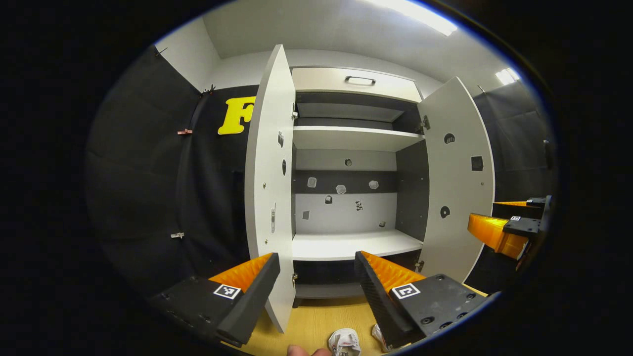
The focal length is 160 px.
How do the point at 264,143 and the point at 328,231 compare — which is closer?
the point at 264,143

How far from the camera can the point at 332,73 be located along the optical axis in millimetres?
483

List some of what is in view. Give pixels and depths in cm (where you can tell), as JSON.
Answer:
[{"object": "ceiling light strip", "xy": [418, 12]}, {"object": "doors", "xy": [269, 183], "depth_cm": 26.2}]

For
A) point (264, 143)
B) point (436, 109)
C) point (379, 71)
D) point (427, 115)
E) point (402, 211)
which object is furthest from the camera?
point (402, 211)

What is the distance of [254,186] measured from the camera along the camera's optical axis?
0.198m

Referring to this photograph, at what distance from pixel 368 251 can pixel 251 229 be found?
414 mm

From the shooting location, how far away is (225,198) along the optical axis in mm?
822

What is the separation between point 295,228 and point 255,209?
21.24 inches

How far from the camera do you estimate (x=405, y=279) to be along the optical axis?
79mm

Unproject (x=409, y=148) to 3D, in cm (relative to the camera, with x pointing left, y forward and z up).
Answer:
(-40.5, 58.9, 15.1)

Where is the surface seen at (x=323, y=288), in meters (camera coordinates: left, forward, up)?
(-0.030, 0.464, -0.465)

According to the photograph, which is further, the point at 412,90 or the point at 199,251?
the point at 199,251

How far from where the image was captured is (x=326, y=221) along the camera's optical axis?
0.700m

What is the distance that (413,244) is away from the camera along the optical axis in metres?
0.456

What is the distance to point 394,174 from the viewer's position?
71.6 centimetres

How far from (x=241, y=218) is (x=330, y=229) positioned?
1.736ft

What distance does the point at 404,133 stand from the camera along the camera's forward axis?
19.11 inches

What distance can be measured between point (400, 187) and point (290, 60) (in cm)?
131.6
